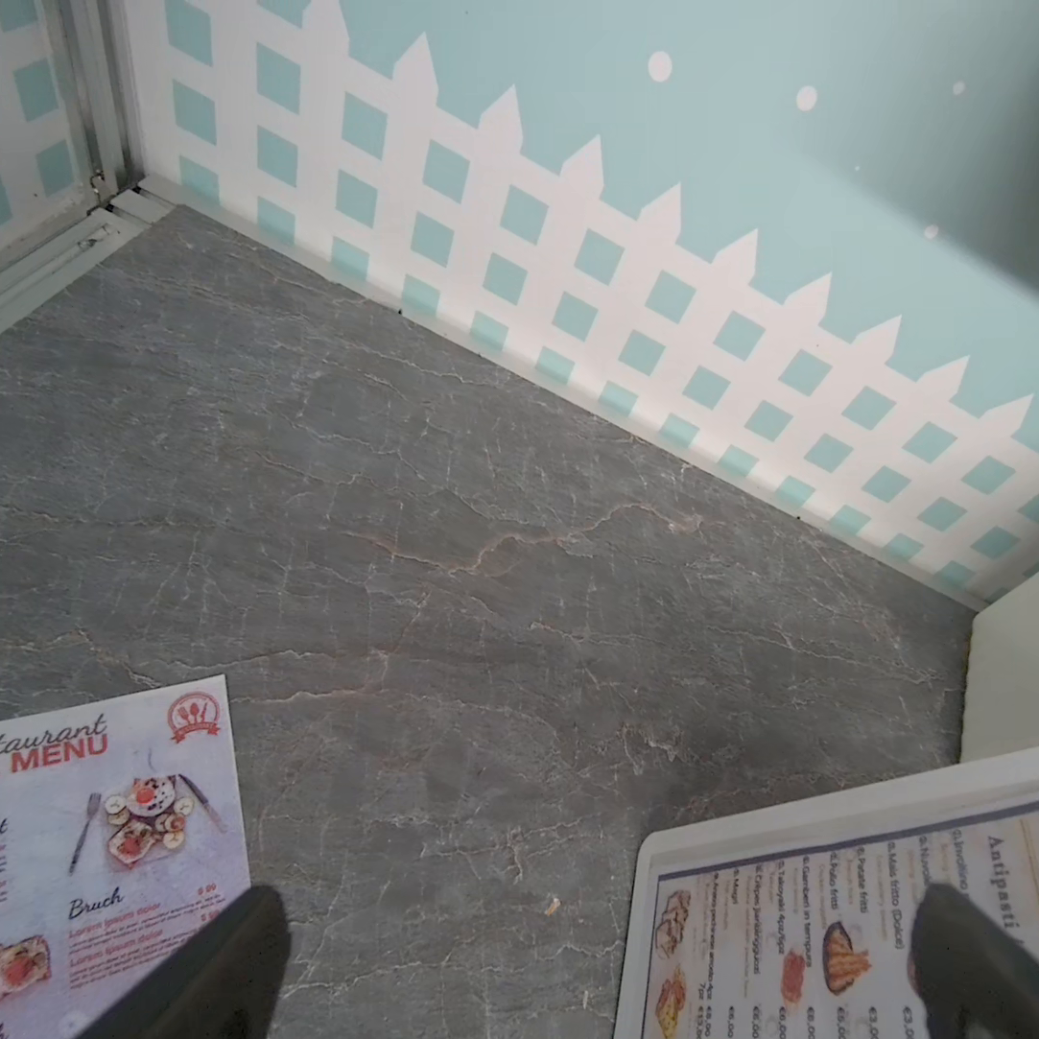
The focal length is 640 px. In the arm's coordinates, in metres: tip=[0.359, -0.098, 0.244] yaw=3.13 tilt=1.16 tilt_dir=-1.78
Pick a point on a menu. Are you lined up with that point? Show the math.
Menu: at (6, 861)
Going straight down, the gripper lands at: (367, 1025)
Offset right in the picture: about -0.146 m
Offset up in the picture: about 0.047 m
Picture right, in the arm's axes = (cos(yaw), sin(yaw)) = (cos(3.13), sin(3.13)) = (-1.000, 0.012)
Picture up, in the arm's axes = (-sin(yaw), cos(yaw)) = (-0.012, -1.000)
Move = offset right * picture right + offset up * picture up = -0.146 * (-1.000, 0.012) + 0.047 * (-0.012, -1.000) = (0.145, -0.049) m
Goal = tip + move = (0.359, -0.098) + (0.145, -0.049) = (0.504, -0.147) m
Distance to move = sqrt(0.145^2 + (-0.049)^2) = 0.153 m
Lined up (within 0.02 m)? 0.153 >= 0.02, so no
